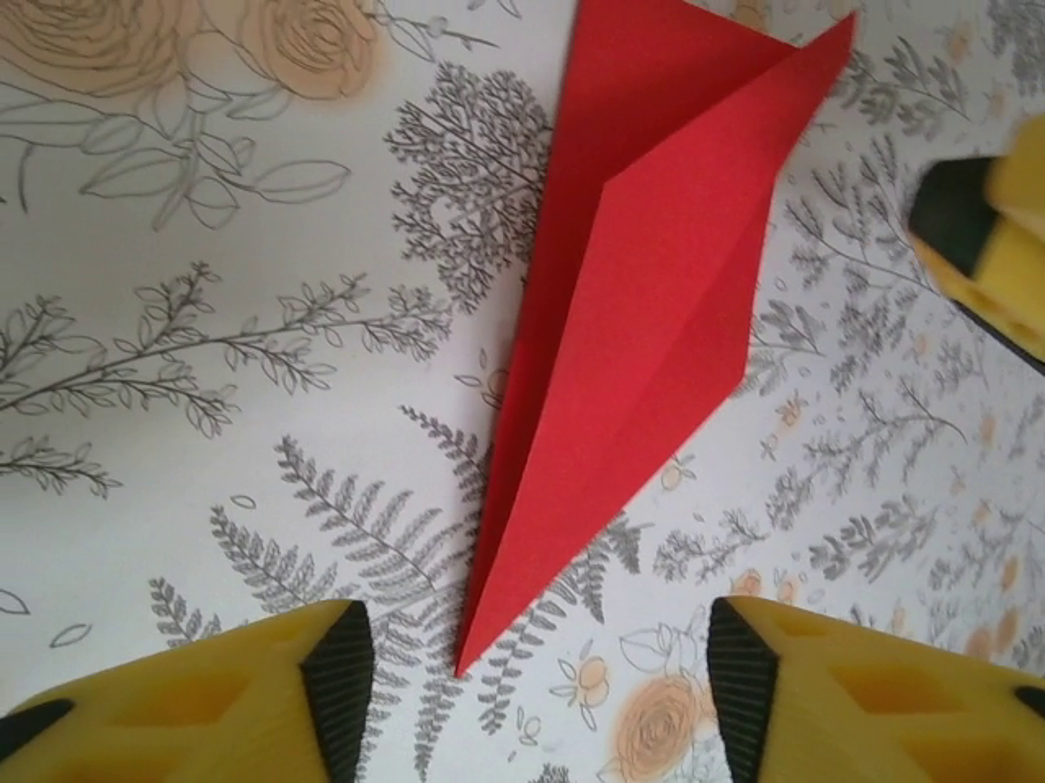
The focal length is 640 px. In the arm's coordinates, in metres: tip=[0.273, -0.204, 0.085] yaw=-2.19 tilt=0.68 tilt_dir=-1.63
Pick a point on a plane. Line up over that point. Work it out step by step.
Plane: pixel (645, 312)
Where the gripper would land: (369, 510)
Gap right in the image ~ 0.071 m
Gap up in the image ~ 0.047 m
Image right, in the arm's axes = (cos(yaw), sin(yaw)) = (cos(-2.19), sin(-2.19)) = (-0.580, -0.814)
Image up, in the arm's axes = (-sin(yaw), cos(yaw)) = (0.814, -0.580)
Move = gap right * image right + gap up * image up = 0.071 * (-0.580, -0.814) + 0.047 * (0.814, -0.580) = (-0.003, -0.085) m
New position = tip + move = (0.273, -0.204) + (-0.003, -0.085) = (0.270, -0.289) m
Length of the move = sqrt((-0.003)**2 + (-0.085)**2) = 0.085 m
Lined up before moving (within 0.02 m)? 0.085 >= 0.02, so no
